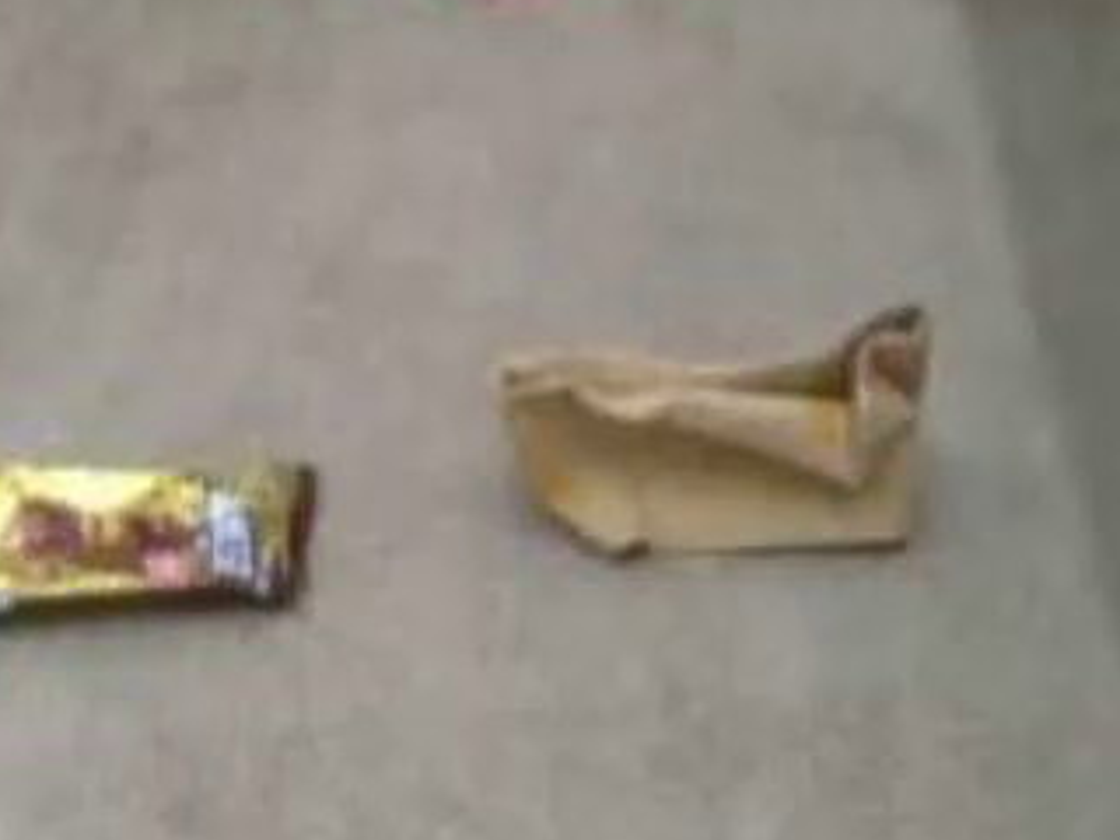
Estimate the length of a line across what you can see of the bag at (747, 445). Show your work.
Physical size ≈ 16.8 cm
Opposite edges: (521, 474), (917, 424)
Size in the image = √((917 − 521)² + (474 − 424)²) = 399 px
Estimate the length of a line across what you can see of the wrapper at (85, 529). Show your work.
Physical size ≈ 6.1 cm
Opposite edges: (84, 612), (86, 468)
Size in the image = √((86 − 84)² + (612 − 468)²) = 144 px
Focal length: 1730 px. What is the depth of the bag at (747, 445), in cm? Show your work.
Distance from the camera = focal length × physical size ÷ size in the image = 1730 × 16.8 ÷ 399 = 72.8 cm
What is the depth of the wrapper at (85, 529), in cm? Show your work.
Distance from the camera = focal length × physical size ÷ size in the image = 1730 × 6.1 ÷ 144 = 73.3 cm
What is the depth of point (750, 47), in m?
1.06
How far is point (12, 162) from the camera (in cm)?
105.2
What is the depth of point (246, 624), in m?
0.74
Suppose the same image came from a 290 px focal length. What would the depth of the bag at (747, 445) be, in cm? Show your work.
Distance from the camera = focal length × physical size ÷ size in the image = 290 × 16.8 ÷ 399 = 12.2 cm
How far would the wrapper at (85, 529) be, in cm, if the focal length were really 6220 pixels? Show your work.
Distance from the camera = focal length × physical size ÷ size in the image = 6220 × 6.1 ÷ 144 = 263.5 cm
